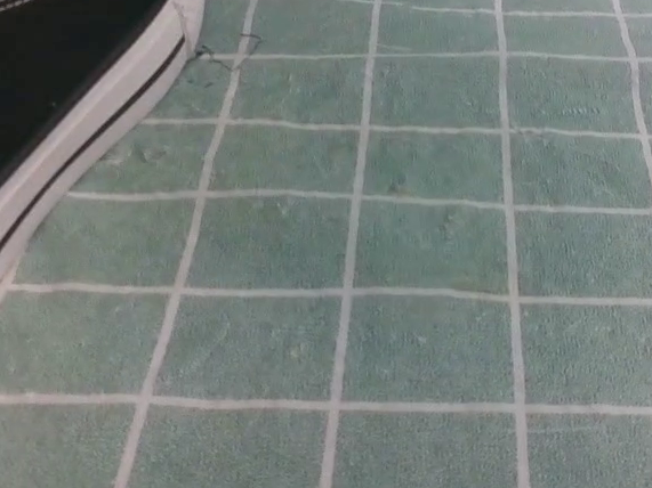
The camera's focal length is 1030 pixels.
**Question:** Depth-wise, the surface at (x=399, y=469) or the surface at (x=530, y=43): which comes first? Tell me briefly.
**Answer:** The surface at (x=399, y=469) is the nearer one.

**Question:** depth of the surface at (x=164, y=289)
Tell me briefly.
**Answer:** Somewhere near 299 mm.

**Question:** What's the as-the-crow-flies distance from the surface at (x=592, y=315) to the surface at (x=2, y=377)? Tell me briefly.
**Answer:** Estimated: 158 mm.

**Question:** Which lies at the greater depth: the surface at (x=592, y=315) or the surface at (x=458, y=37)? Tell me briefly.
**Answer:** The surface at (x=458, y=37) is the more distant one.

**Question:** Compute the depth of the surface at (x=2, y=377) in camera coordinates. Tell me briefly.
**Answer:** Somewhere near 277 mm.

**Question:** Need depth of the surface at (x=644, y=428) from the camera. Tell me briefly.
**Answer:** The depth is 255 mm.

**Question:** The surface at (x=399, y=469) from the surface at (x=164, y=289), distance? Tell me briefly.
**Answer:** Straight line: 89 mm.

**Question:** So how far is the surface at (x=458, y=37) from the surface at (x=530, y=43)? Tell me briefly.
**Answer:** Close to 28 mm.

